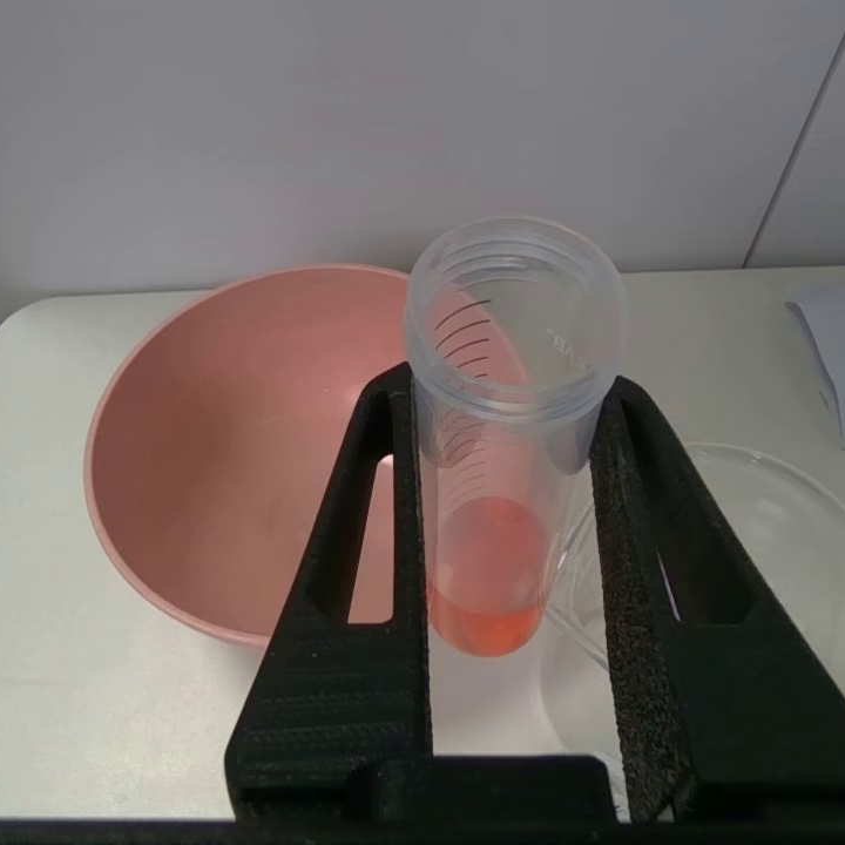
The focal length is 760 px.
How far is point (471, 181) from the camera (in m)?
0.346
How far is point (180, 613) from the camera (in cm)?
21.4
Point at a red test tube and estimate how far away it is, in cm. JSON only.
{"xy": [504, 470], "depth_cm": 11.6}
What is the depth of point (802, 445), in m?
0.335
